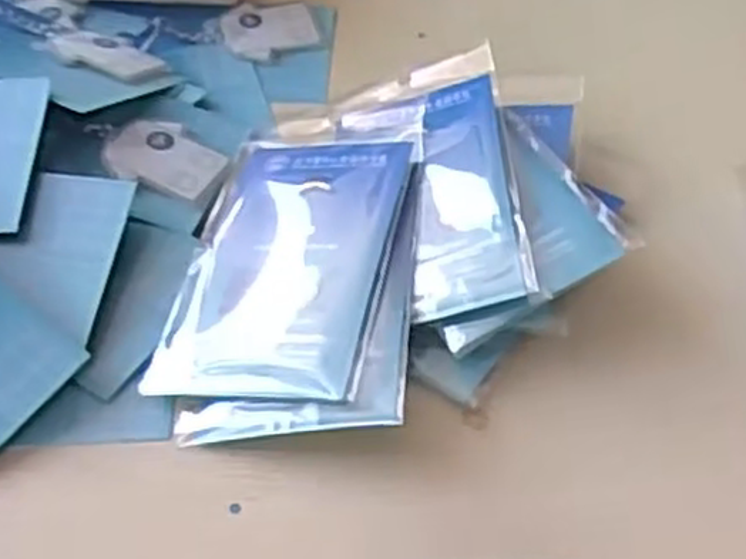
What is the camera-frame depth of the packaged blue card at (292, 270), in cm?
42.7
